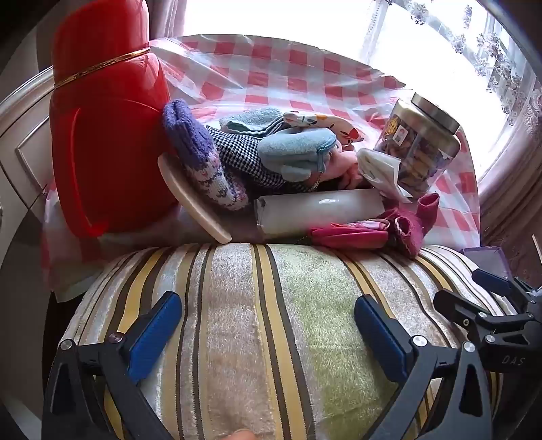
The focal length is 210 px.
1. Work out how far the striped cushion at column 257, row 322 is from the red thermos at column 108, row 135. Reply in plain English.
My estimate is 15.4 centimetres.
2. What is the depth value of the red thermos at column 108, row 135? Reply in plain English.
It's roughly 10.3 centimetres from the lens.
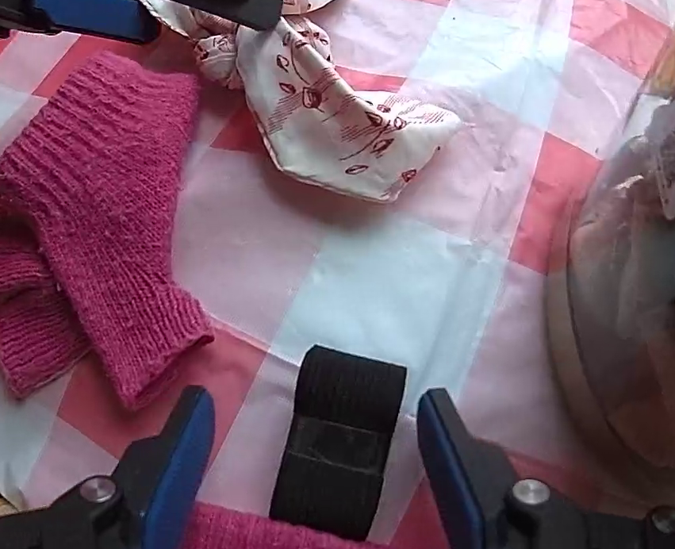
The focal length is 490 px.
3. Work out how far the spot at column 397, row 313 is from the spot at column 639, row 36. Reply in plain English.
My estimate is 18.6 centimetres.
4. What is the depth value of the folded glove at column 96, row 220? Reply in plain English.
It's roughly 14.0 centimetres from the lens.
